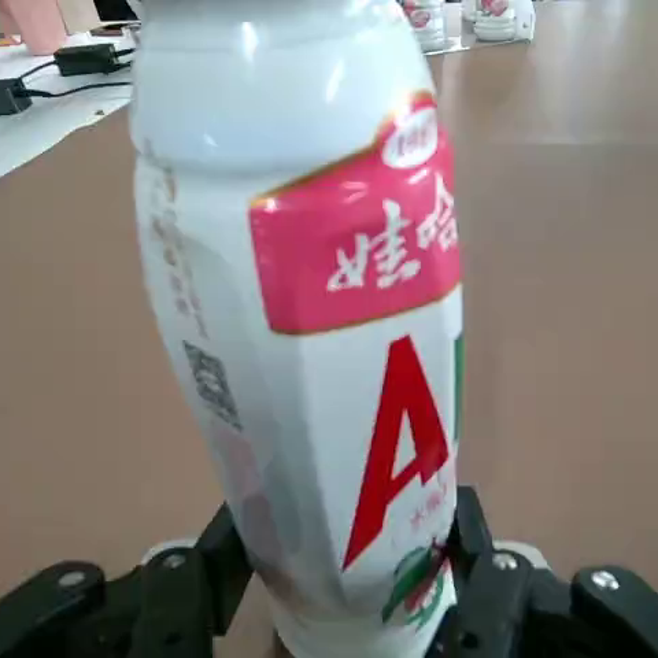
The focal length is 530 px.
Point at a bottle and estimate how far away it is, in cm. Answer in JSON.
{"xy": [295, 209], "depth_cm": 6.3}
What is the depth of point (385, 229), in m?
0.068
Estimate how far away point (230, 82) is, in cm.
6.0
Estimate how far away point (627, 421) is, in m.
0.232
